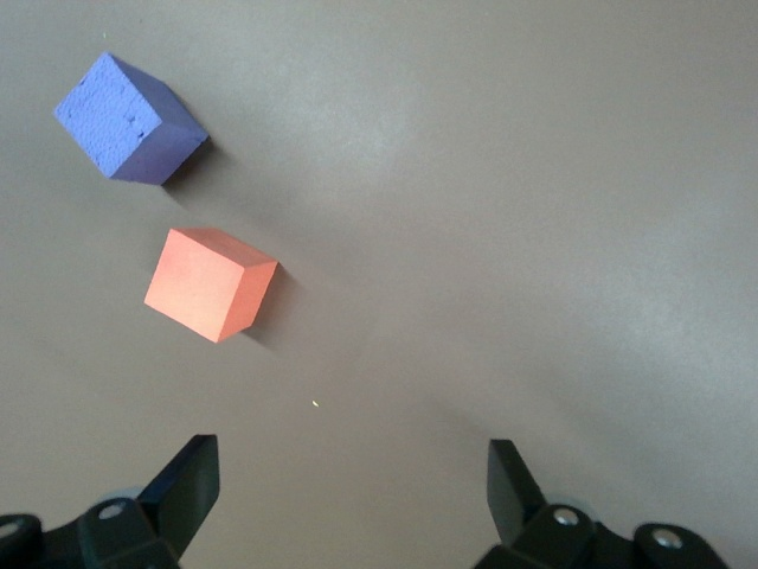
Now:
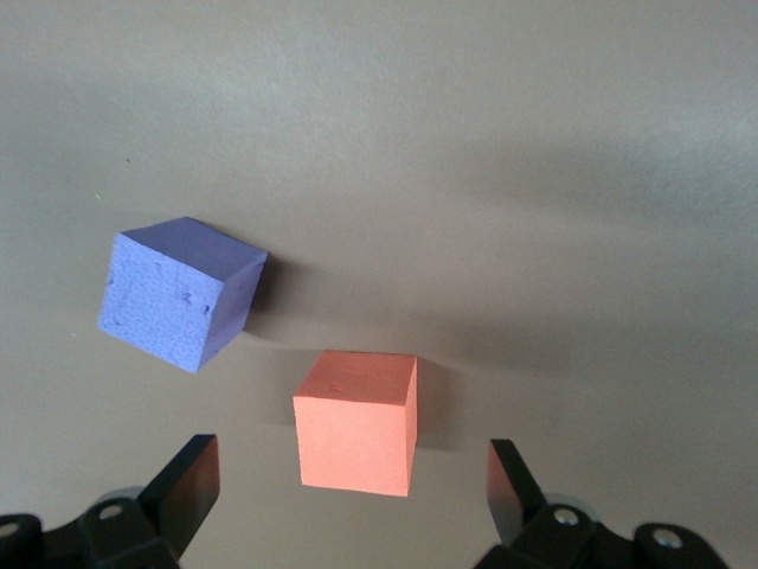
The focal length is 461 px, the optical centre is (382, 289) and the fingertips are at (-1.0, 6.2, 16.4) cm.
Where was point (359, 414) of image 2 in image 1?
[210, 260]
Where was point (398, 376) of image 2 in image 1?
[255, 260]
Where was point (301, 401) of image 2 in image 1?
[175, 234]
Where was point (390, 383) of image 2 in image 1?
[246, 259]
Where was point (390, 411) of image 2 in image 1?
[233, 268]
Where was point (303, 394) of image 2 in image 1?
[179, 231]
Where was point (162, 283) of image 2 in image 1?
[119, 102]
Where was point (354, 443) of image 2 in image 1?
[197, 283]
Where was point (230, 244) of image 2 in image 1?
[183, 113]
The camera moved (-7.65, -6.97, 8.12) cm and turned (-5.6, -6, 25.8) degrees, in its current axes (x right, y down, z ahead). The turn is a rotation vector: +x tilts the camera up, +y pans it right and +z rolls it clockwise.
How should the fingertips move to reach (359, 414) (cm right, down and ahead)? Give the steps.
In image 1: (210, 260)
Lens distortion: small
With the camera's turn undone = (210, 260) rotated by (5.6, 6, -25.8) degrees = (256, 283)
Disparity in y = 283 - 414 = -131 px
Pixels from centre = 283 - 289 = -6 px
Depth = (focal length * move down - pixels from centre * move ahead) / disparity = (461 * (-6.97) - (-6) * 8.12) / (-131) = (-3213.17 - (-48.72)) / (-131) = -3164.45 / (-131) = 24.2 cm
Right of the camera = (x - centre x) * depth / focal length = (359 - 382) * 24.2 / 461 = -1.2 cm
Down from the camera = (y - centre y) * depth / focal length = (414 - 289) * 24.2 / 461 = 6.6 cm
Offset = (right, down, depth) - fingertips = (-1.2, 6.6, 24.2) - (-1.0, 6.2, 16.4) = (-0.2, 0.4, 7.8) cm
If I closed now, would that point be between the fingertips? no
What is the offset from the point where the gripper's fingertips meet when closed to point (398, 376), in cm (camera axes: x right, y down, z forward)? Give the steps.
In image 1: (255, 260)
Lens distortion: small
With the camera's turn undone = (255, 260) rotated by (5.6, 6, -25.8) degrees = (294, 264)
Disparity in y = 264 - 376 = -112 px
Pixels from centre = 264 - 289 = -25 px
Depth = (focal length * move down - pixels from centre * move ahead) / disparity = (461 * (-6.97) - (-25) * 8.12) / (-112) = (-3213.17 - (-203)) / (-112) = -3010.17 / (-112) = 26.9 cm
Right of the camera = (x - centre x) * depth / focal length = (398 - 382) * 26.9 / 461 = 0.9 cm
Down from the camera = (y - centre y) * depth / focal length = (376 - 289) * 26.9 / 461 = 5.1 cm
Offset = (right, down, depth) - fingertips = (0.9, 5.1, 26.9) - (-1.0, 6.2, 16.4) = (1.9, -1.1, 10.5) cm
If I closed now, would that point be between the fingertips? no
